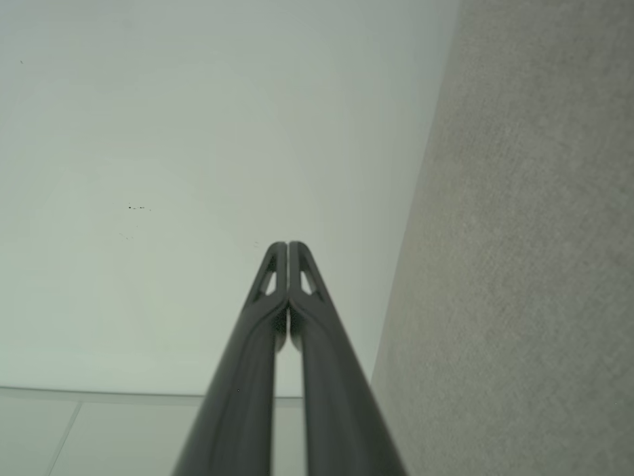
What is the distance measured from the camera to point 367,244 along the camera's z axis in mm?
733

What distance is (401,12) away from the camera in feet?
1.608

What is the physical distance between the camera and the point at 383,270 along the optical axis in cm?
78.0

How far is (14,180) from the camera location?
1.942 feet

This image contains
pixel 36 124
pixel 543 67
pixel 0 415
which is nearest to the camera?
pixel 543 67

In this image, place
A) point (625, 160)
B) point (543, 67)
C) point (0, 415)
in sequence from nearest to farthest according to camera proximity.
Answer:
point (625, 160) → point (543, 67) → point (0, 415)

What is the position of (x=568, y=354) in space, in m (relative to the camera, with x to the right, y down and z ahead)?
(0.130, 0.060, 0.180)

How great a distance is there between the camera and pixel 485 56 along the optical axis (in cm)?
25.5

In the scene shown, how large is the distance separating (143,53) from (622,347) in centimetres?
64.2

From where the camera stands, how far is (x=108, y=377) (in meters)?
0.970

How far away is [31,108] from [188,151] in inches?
11.25

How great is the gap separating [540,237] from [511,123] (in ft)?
0.257

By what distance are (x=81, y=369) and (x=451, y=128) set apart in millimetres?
1178

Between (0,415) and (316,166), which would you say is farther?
(0,415)

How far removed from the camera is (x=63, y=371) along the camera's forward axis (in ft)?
3.109

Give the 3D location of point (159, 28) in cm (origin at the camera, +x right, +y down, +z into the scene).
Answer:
(-24.5, -32.7, 48.2)

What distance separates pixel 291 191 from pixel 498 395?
1.611ft

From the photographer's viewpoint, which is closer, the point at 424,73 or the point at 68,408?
the point at 424,73

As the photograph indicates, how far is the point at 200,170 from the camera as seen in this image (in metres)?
0.614

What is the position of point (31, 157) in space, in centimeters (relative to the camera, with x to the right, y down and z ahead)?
(-54.9, -15.5, 57.2)

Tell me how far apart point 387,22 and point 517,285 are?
45.0 centimetres

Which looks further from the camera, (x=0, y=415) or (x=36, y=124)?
(x=0, y=415)

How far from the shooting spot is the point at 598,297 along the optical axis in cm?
16.4
